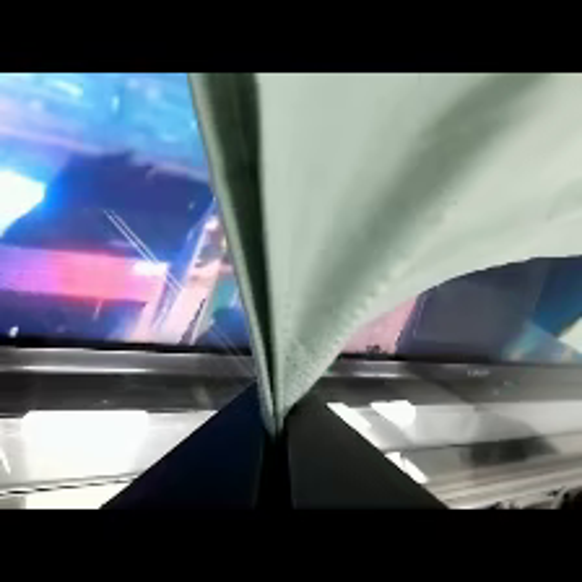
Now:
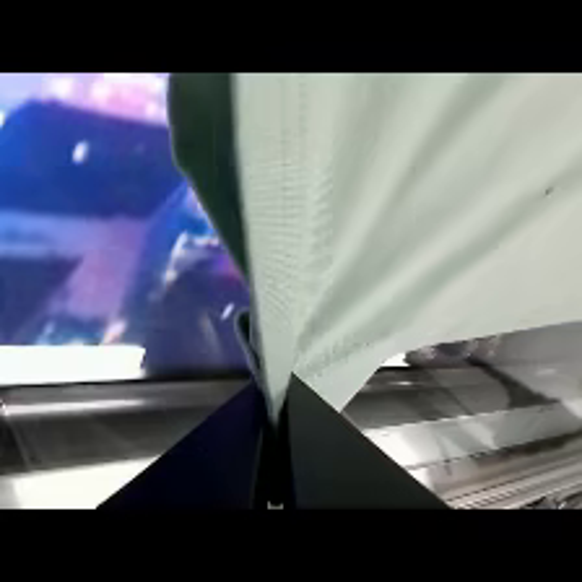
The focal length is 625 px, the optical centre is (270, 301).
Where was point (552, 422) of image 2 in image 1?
[495, 423]
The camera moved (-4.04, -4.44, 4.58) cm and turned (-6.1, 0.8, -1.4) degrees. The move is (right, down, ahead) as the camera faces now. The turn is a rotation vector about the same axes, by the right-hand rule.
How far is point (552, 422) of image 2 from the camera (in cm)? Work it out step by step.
Match in image 1: (495, 423)
Lens distortion: small
With the camera's turn undone = (495, 423) rotated by (6.1, -0.8, 1.4) degrees = (480, 360)
Shift in x = 480 - 552 = -72 px
Pixels from centre = 480 - 270 = 210 px
Depth = (focal length · move right - pixels from centre · move ahead) / shift = (625 · (-4.04) - 210 · 4.58) / (-72) = (-2525 - 961.8) / (-72) = -3486.8 / (-72) = 48.4 cm
